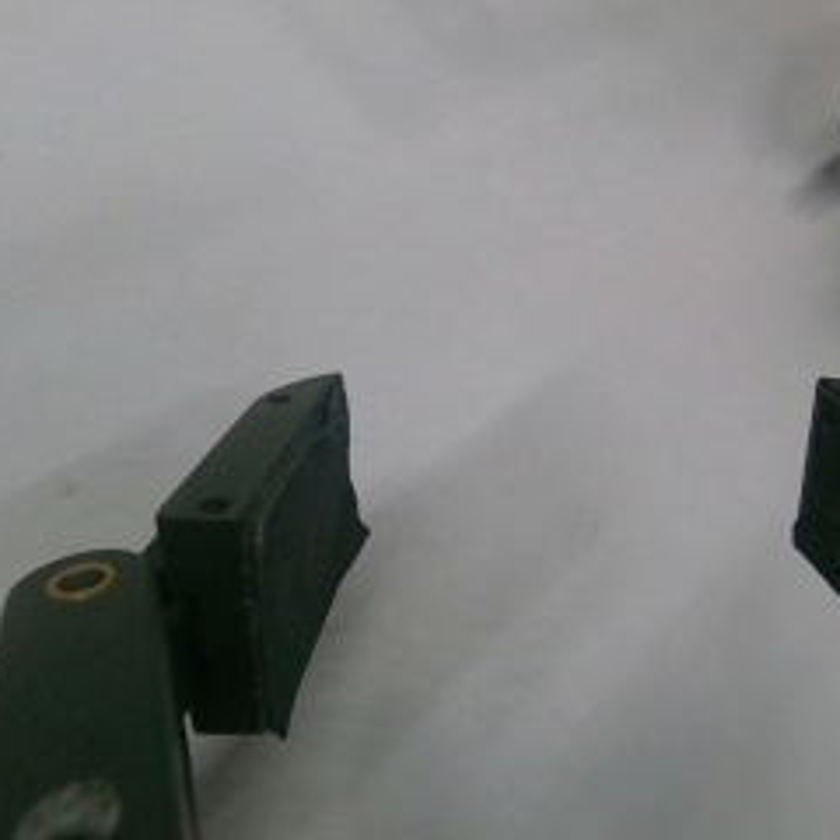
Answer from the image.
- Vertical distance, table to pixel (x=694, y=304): 0.0 cm
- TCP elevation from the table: 2.9 cm
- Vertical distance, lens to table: 11.9 cm
